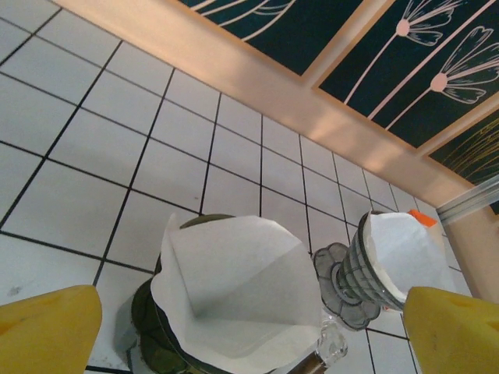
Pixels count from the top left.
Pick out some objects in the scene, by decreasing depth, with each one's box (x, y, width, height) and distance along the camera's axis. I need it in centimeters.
1. white paper coffee filter: [363, 213, 92, 89]; 31.8 cm
2. white paper coffee filter: [151, 217, 171, 157]; 22.5 cm

